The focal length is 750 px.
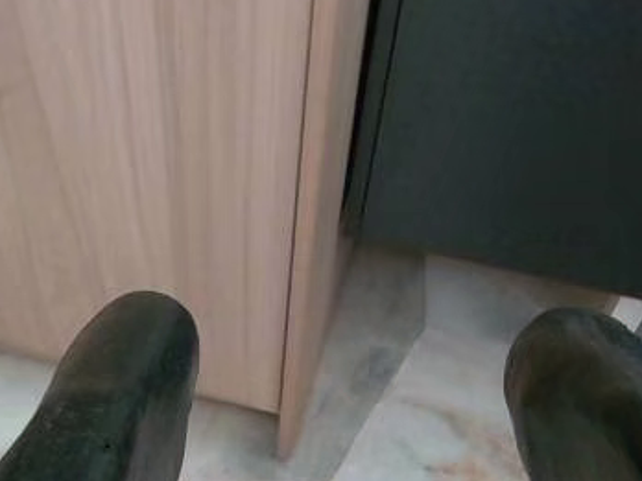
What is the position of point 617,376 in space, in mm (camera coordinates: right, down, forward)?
(32, 15, 80)

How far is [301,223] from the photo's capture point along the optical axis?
0.610 m

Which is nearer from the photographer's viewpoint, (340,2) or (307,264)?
(340,2)

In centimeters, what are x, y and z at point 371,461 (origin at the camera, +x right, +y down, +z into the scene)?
(5.9, 26.1, 86.0)

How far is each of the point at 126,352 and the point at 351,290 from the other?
3.218ft

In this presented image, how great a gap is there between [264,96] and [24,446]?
1.594ft

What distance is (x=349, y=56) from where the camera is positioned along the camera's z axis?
0.606 metres

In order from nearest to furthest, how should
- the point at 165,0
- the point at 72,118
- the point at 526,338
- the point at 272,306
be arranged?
the point at 526,338
the point at 165,0
the point at 72,118
the point at 272,306

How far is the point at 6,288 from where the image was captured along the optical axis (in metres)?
0.756

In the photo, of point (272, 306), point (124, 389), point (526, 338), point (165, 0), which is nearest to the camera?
point (124, 389)

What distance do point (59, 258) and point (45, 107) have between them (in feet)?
0.563

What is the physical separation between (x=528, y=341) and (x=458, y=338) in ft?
3.074

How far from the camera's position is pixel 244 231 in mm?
627

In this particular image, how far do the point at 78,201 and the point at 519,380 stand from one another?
0.599 m

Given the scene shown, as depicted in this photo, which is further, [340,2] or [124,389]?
[340,2]

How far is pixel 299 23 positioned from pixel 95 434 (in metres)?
0.453

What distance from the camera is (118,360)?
81 millimetres

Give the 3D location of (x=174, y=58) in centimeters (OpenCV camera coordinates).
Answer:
(-10.2, -12.5, 53.2)

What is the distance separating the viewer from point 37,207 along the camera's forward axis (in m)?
0.664

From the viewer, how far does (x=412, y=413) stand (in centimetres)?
91.5

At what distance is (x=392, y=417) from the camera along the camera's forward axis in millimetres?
909

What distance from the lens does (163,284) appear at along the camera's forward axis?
695 millimetres

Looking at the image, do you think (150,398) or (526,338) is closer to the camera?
(150,398)
